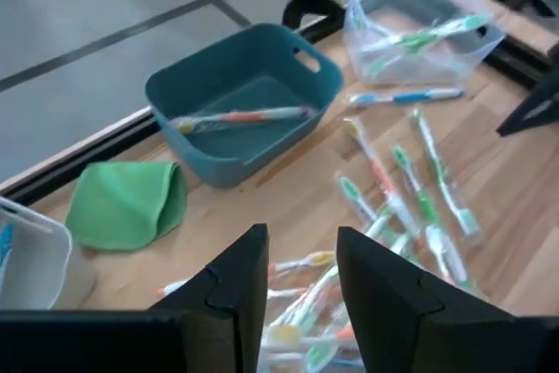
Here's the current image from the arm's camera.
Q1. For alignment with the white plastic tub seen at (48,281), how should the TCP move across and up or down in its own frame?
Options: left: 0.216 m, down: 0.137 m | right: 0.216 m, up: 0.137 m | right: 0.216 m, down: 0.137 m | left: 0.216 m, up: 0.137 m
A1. left: 0.216 m, down: 0.137 m

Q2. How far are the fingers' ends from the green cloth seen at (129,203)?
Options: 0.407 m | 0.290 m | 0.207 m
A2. 0.290 m

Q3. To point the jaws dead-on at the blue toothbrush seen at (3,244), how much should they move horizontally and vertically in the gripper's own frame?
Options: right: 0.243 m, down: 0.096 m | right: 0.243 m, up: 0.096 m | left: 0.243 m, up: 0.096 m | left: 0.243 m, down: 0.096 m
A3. left: 0.243 m, down: 0.096 m

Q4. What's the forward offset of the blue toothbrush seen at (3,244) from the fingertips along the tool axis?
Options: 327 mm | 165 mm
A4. 165 mm

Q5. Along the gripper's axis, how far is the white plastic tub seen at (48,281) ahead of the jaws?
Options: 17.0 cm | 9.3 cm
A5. 17.0 cm

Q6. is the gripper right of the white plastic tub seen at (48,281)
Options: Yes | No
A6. Yes

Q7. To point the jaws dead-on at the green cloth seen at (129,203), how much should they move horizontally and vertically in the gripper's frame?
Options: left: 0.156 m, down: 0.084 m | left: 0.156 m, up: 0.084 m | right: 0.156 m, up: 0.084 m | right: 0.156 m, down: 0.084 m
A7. left: 0.156 m, down: 0.084 m

